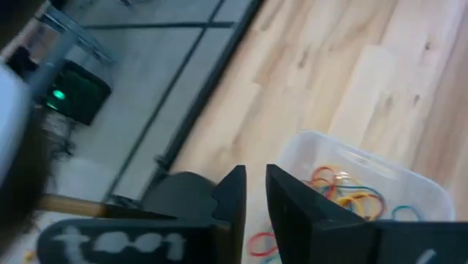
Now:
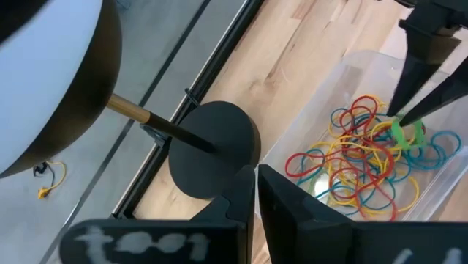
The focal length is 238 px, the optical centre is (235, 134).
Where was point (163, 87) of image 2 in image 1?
[154, 132]
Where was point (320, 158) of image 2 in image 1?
hidden
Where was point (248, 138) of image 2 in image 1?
hidden
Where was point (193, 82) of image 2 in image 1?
[163, 148]
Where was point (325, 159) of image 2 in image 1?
hidden
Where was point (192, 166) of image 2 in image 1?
hidden
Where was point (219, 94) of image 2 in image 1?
[187, 160]
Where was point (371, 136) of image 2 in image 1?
hidden
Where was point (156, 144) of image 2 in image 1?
hidden
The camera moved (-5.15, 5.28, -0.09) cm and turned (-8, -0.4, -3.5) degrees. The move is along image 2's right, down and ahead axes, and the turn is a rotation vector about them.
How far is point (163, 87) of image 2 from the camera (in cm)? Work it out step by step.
Match in image 1: (154, 132)
Lens distortion: small
Without the rotation = (154, 132) rotated by (8, 0.4, 3.5) degrees = (156, 94)
Parallax in x = 156 - 163 = -7 px, too small to triangulate
Depth ≈ 189.4 cm
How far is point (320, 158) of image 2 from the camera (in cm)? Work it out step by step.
Match in image 1: hidden, so can't triangulate
Depth ≈ 29.7 cm
